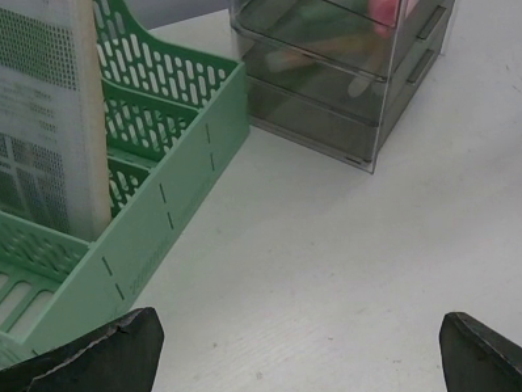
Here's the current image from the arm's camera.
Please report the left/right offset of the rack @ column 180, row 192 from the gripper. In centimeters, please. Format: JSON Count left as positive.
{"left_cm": 11.7}
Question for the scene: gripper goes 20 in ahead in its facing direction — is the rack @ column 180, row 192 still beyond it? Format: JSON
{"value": false}
